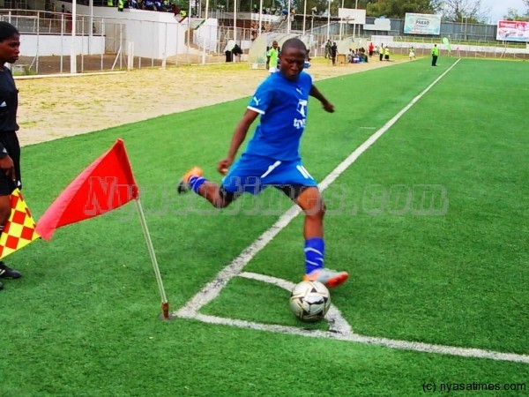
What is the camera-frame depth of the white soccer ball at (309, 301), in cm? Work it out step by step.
Edge pixels: (289, 301), (330, 301)
True size parallel to the image plane: about 28.5 cm
Size in the image = 330 - 289 = 41 px
Focal length: about 670 px
Distance = focal length * true size / size in the image = 670 * 28.5 / 41 = 465.7 cm
